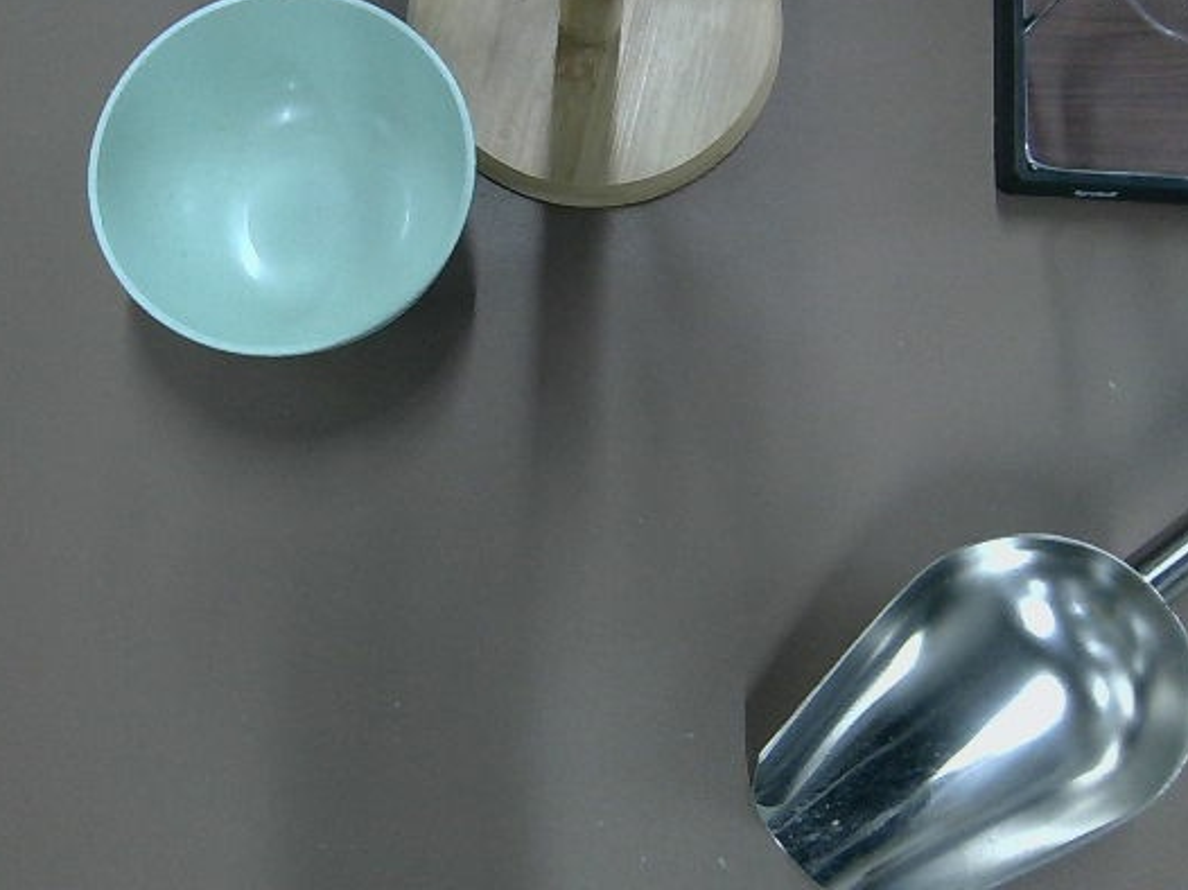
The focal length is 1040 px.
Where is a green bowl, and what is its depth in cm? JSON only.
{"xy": [283, 168], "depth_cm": 41.1}
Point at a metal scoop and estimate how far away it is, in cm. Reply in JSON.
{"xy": [988, 705], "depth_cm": 34.5}
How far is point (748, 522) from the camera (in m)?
0.39
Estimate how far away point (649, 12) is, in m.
0.42
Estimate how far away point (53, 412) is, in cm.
40.6
